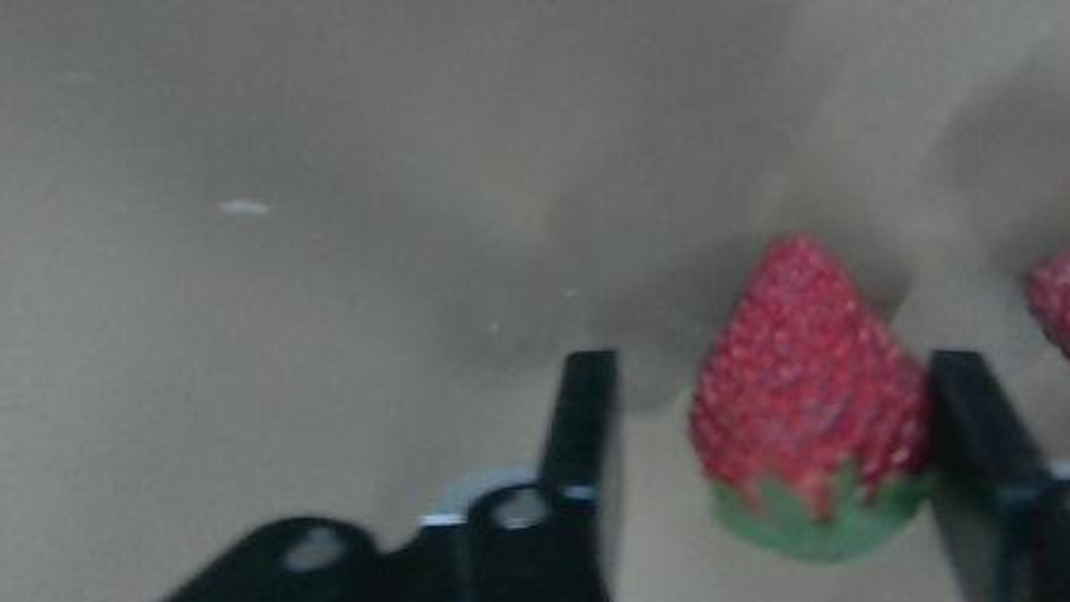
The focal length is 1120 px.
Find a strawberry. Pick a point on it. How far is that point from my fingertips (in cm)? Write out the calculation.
Where the fingertips would meet: pixel (774, 420), depth ≈ 15.9 cm
Strawberry: pixel (810, 404), depth ≈ 13.2 cm
Ahead = object depth − fingertip depth = 13.2 − 15.9 = -2.7 cm
Right of the fingertips ≈ 0.2 cm
Down from the fingertips ≈ -0.8 cm
Straight-line distance = √(ahead² + right² + down²) = √((-2.7)² + 0.2² + (-0.8)²) = 2.8 cm
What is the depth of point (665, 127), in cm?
13.8
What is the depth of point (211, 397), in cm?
15.7
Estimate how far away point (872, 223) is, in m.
0.147
